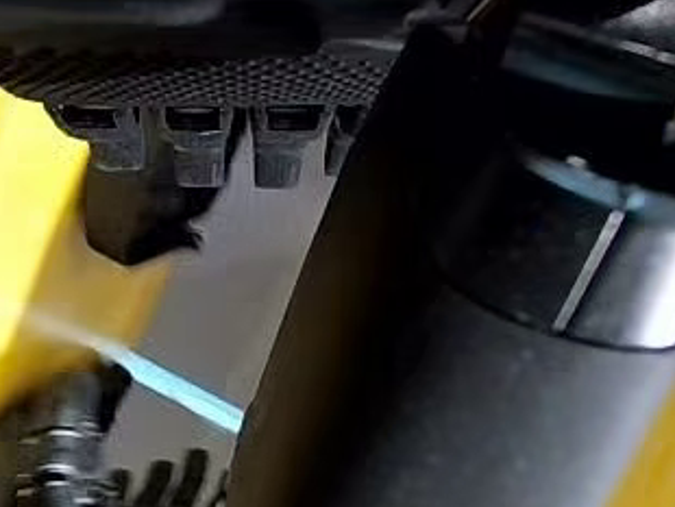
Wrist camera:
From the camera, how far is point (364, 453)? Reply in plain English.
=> Point (364, 453) sits about 0.078 m away.
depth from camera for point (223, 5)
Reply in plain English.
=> Its depth is about 0.060 m.
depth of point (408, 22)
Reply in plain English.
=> 0.063 m, roughly.
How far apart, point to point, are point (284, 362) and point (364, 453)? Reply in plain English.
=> That's roughly 0.015 m.
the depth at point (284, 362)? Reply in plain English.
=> Roughly 0.085 m.
